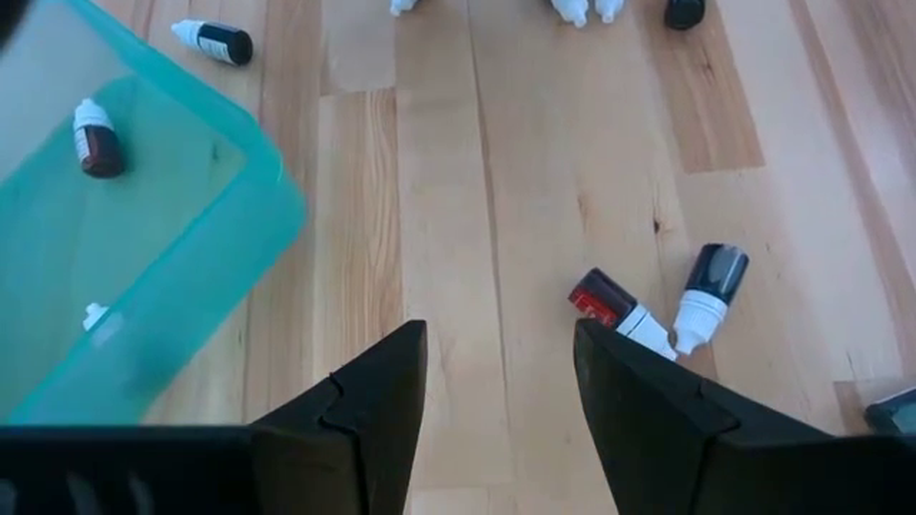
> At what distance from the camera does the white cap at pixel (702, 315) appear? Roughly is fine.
approx. 19 centimetres
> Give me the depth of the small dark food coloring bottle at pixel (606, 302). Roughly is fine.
approx. 19 centimetres
